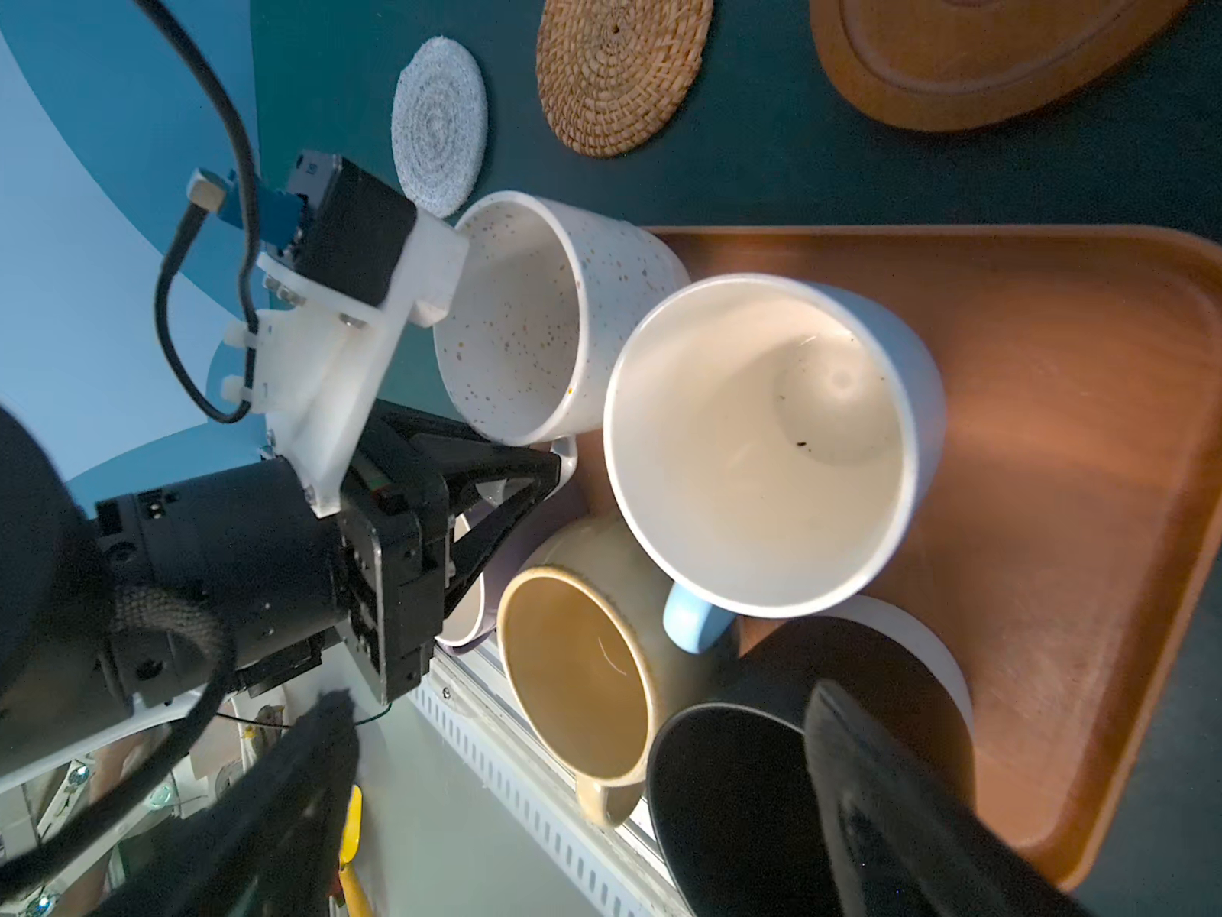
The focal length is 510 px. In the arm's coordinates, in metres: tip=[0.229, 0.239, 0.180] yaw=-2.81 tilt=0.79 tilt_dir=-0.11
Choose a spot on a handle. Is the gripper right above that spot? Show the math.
Handle: pixel (696, 622)
Going straight down, the gripper lands at: (724, 589)
Offset right in the picture ≈ -0.013 m
Offset up in the picture ≈ -0.018 m
Picture right, in the arm's axes = (cos(yaw), sin(yaw)) = (cos(-2.81), sin(-2.81)) = (-0.946, -0.326)
Picture up, in the arm's axes = (-sin(yaw), cos(yaw)) = (0.326, -0.946)
Move = offset right × picture right + offset up × picture up = -0.013 × (-0.946, -0.326) + (-0.018) × (0.326, -0.946) = (0.006, 0.021) m
New position = tip + move = (0.229, 0.239) + (0.006, 0.021) = (0.235, 0.260) m
Length of the move = √(0.006² + 0.021²) = 0.022 m
Lined up (within 0.02 m)? 0.022 ≥ 0.02, so no
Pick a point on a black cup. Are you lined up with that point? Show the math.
Black cup: pixel (731, 794)
Going straight down, the gripper lands at: (724, 589)
Offset right in the picture ≈ -0.007 m
Offset up in the picture ≈ -0.086 m
Picture right, in the arm's axes = (cos(yaw), sin(yaw)) = (cos(-2.81), sin(-2.81)) = (-0.946, -0.326)
Picture up, in the arm's axes = (-sin(yaw), cos(yaw)) = (0.326, -0.946)
Move = offset right × picture right + offset up × picture up = -0.007 × (-0.946, -0.326) + (-0.086) × (0.326, -0.946) = (-0.021, 0.084) m
New position = tip + move = (0.229, 0.239) + (-0.021, 0.084) = (0.208, 0.323) m
Length of the move = √((-0.021)² + 0.084²) = 0.087 m
Lined up (within 0.02 m)? 0.087 ≥ 0.02, so no
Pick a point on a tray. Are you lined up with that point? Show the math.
Tray: pixel (1108, 338)
Going straight down, the gripper lands at: (724, 589)
Offset right in the picture ≈ 0.074 m
Offset up in the picture ≈ 0.063 m
Picture right, in the arm's axes = (cos(yaw), sin(yaw)) = (cos(-2.81), sin(-2.81)) = (-0.946, -0.326)
Picture up, in the arm's axes = (-sin(yaw), cos(yaw)) = (0.326, -0.946)
Move = offset right × picture right + offset up × picture up = 0.074 × (-0.946, -0.326) + 0.063 × (0.326, -0.946) = (-0.049, -0.084) m
New position = tip + move = (0.229, 0.239) + (-0.049, -0.084) = (0.180, 0.155) m
Length of the move = √((-0.049)² + (-0.084)²) = 0.097 m
Lined up (within 0.02 m)? 0.097 ≥ 0.02, so no
